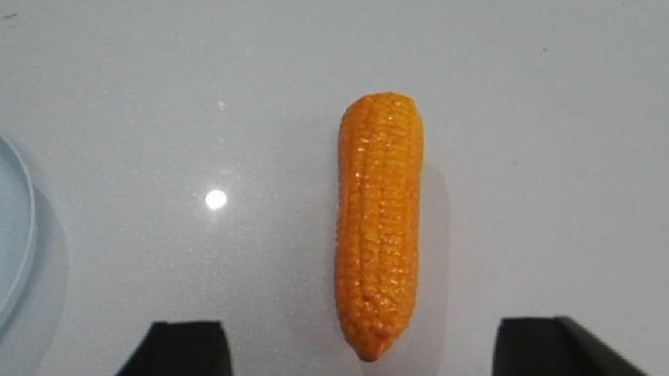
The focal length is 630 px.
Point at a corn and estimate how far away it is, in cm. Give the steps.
Pixel: (380, 136)
Edge pixels: (375, 360), (382, 94)
Size in the image = √((382 − 375)² + (360 − 94)²) = 266 px
Physical size ≈ 13.1 cm
Depth = focal length × physical size / size in the image = 630 × 13.1 / 266 = 31.0 cm
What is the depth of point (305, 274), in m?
0.32
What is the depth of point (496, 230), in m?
0.33
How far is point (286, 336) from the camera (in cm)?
30.9
